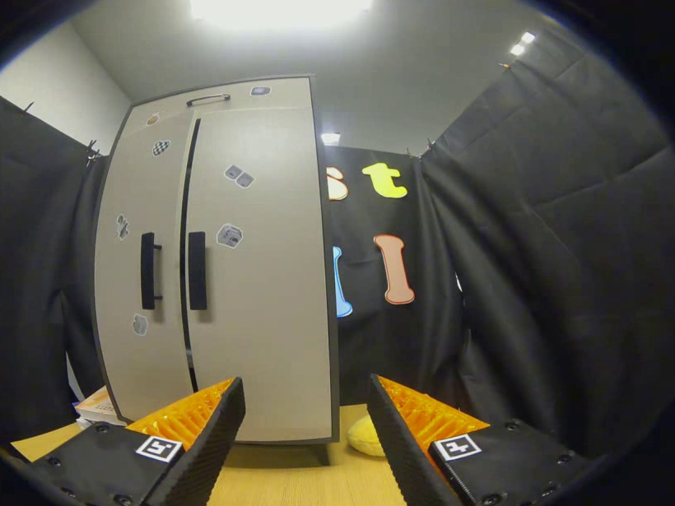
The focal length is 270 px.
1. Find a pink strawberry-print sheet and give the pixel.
I don't see any pink strawberry-print sheet in this image.
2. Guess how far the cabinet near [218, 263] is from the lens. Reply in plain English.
Looking through the camera, the cabinet near [218, 263] is about 16.9 inches away.
